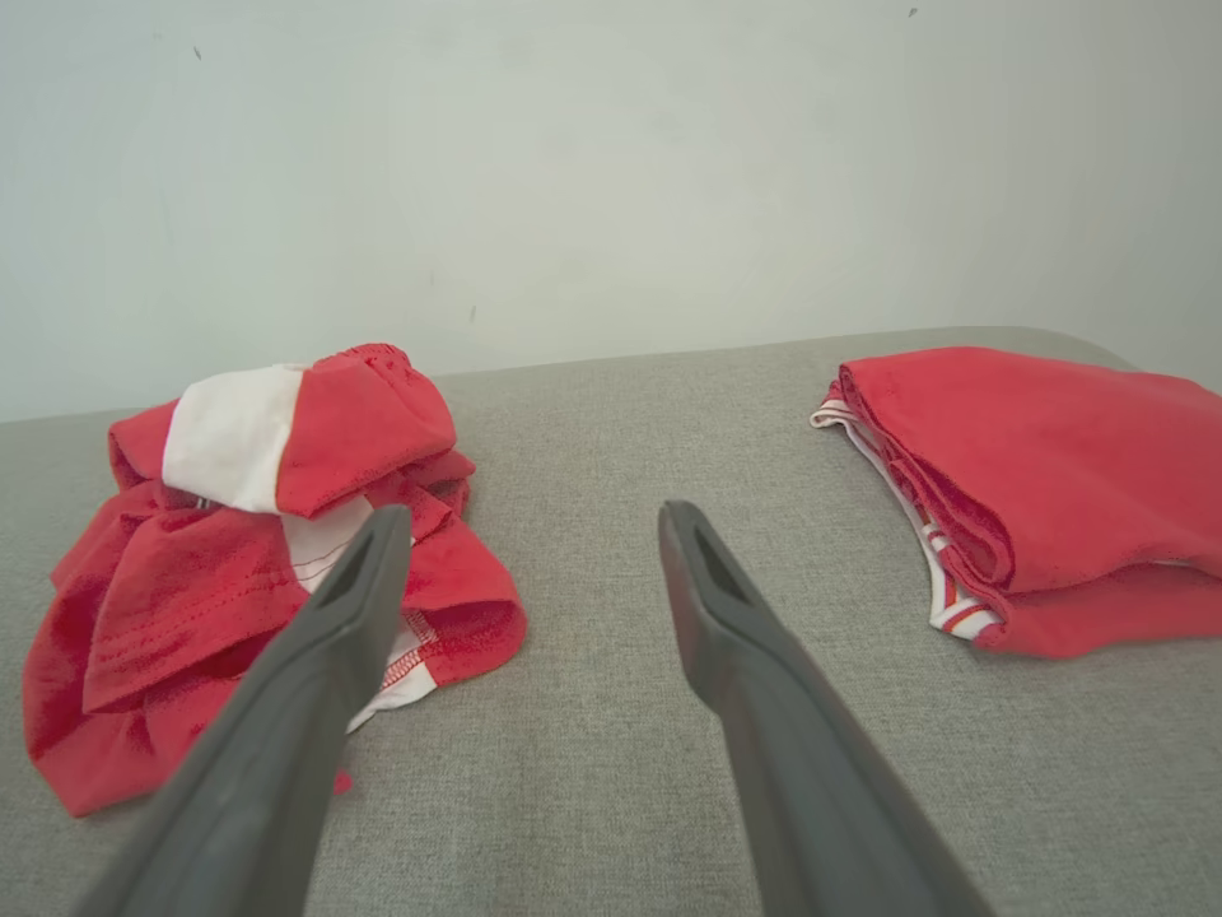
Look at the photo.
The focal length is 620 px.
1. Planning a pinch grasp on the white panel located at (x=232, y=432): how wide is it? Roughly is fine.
4 cm
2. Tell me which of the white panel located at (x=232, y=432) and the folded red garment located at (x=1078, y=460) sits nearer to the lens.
the white panel
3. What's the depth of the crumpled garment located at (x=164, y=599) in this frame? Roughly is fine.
18 cm
